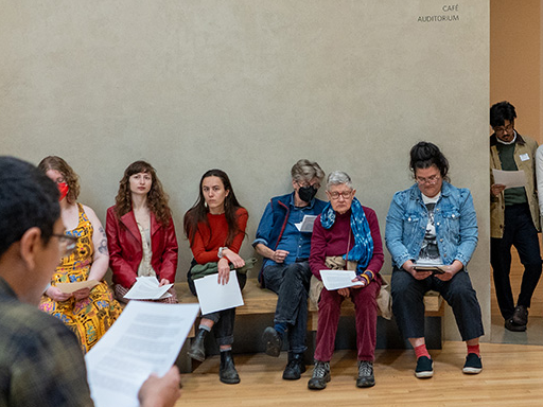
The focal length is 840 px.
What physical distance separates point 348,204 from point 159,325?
3.48 meters

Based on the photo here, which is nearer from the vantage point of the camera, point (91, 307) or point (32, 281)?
point (32, 281)

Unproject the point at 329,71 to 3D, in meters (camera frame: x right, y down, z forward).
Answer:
(0.38, -0.86, 5.51)

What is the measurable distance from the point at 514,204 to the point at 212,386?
2.51m

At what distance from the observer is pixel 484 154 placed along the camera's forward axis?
18.0 feet

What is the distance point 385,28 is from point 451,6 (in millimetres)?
442

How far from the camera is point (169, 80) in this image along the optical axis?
5.55 metres

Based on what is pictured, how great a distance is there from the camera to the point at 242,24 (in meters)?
5.51

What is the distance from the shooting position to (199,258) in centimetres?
521

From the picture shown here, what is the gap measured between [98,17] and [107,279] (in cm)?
168

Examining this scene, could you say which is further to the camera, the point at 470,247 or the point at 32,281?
the point at 470,247

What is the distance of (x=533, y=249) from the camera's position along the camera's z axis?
577 cm

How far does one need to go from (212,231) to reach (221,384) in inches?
37.3

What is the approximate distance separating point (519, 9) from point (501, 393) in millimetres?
11111

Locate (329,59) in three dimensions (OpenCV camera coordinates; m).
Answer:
(0.38, -0.93, 5.50)

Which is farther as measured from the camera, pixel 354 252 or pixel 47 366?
pixel 354 252

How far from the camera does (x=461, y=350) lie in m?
5.38

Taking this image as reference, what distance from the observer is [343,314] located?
5309 millimetres

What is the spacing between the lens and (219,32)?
551cm

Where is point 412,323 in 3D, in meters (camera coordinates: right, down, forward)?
(0.84, 0.72, 4.97)

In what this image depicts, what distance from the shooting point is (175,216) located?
557 cm
